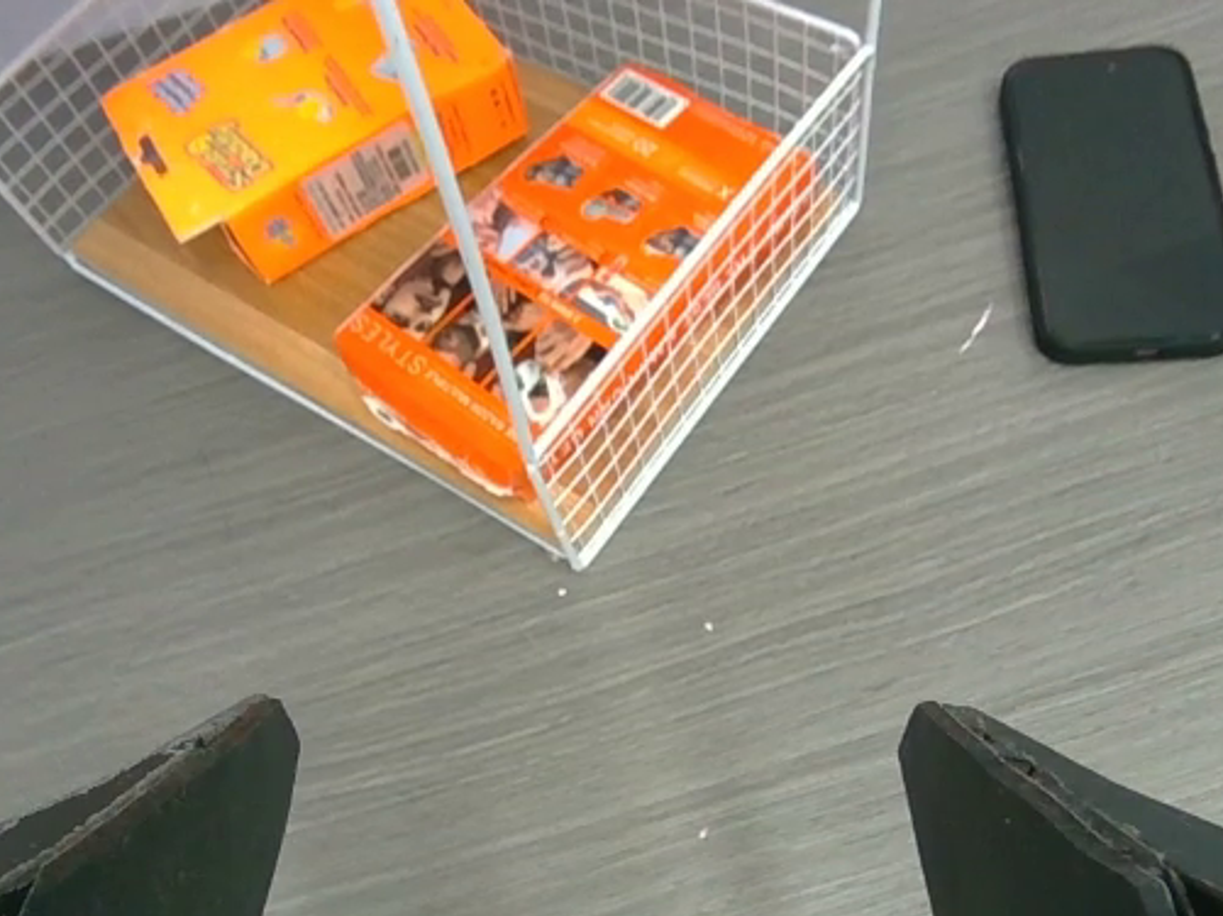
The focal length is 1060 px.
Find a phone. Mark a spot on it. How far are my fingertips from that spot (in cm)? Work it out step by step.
Where the fingertips would meet: at (611, 719), depth ≈ 14.9 cm
Phone: at (1133, 279), depth ≈ 39.9 cm
Forward = object depth − fingertip depth = 39.9 − 14.9 = 25.0 cm
Right of the fingertips ≈ 19.3 cm
Down from the fingertips ≈ -13.6 cm
Straight-line distance = √(forward² + right² + down²) = √(25.0² + 19.3² + (-13.6)²) = 34.4 cm
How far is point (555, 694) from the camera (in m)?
0.375
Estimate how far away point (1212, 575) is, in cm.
36.0
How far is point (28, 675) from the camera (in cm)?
40.6
